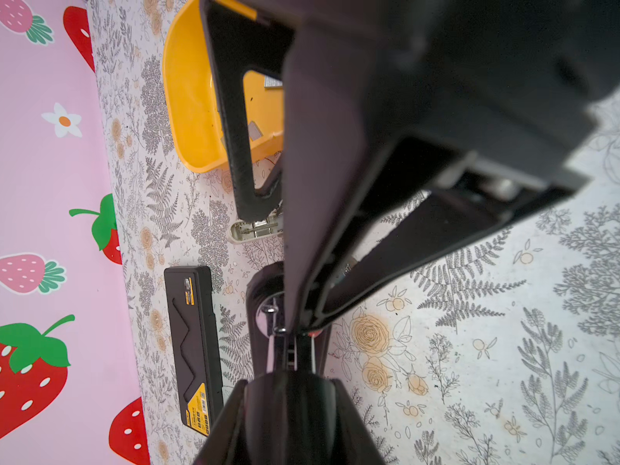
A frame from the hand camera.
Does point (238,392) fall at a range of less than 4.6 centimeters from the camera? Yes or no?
no
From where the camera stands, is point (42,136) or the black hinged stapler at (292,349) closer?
black hinged stapler at (292,349)
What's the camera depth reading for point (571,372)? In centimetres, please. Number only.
19.7
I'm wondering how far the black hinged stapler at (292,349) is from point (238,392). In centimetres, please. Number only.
2.1
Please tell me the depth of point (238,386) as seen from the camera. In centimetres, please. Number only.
8.5
